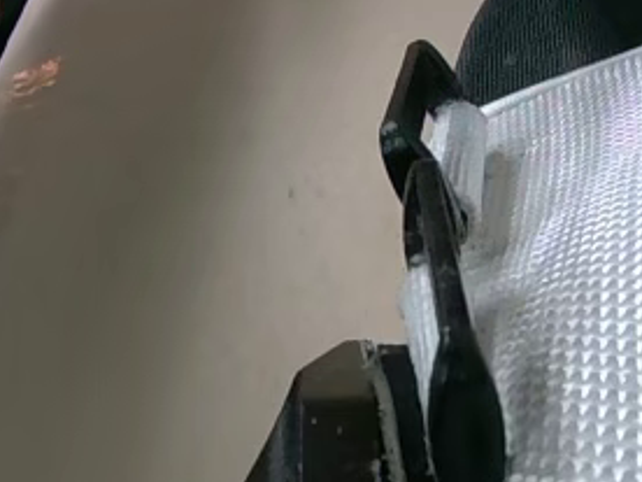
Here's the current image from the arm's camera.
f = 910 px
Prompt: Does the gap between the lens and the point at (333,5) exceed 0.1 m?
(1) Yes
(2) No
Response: 1

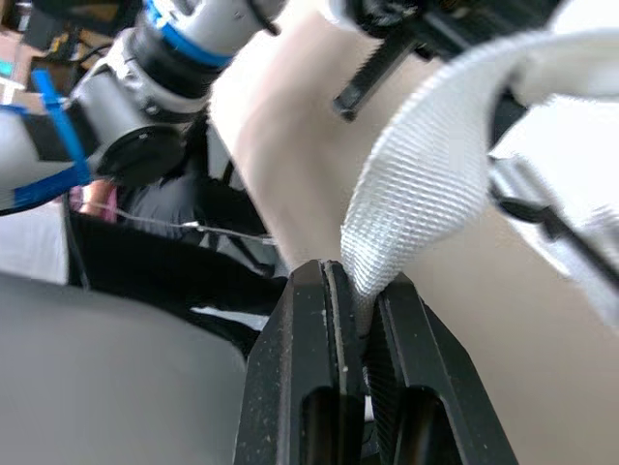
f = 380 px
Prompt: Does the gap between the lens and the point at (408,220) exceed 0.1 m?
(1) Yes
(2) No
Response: 2

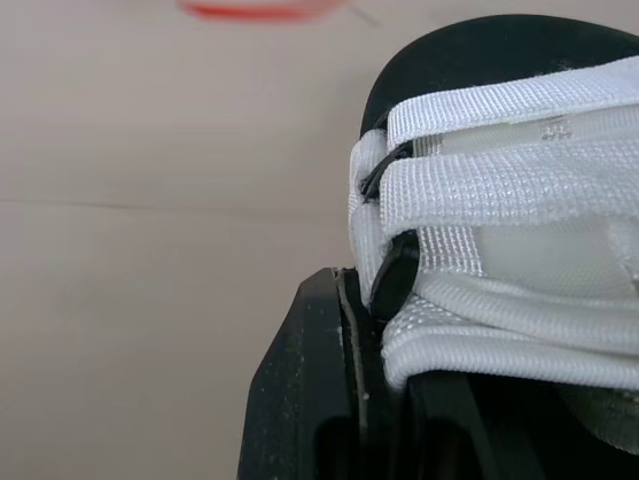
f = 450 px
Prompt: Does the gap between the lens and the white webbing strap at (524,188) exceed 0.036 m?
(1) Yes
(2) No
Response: 1

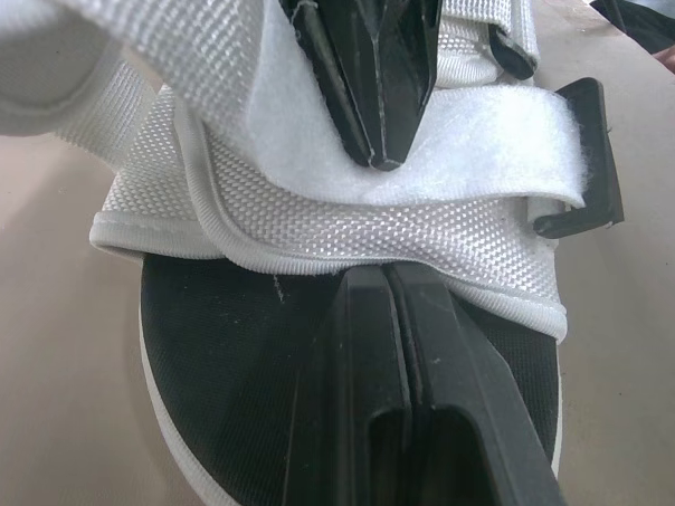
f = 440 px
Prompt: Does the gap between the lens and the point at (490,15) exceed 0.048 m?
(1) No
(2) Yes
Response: 2

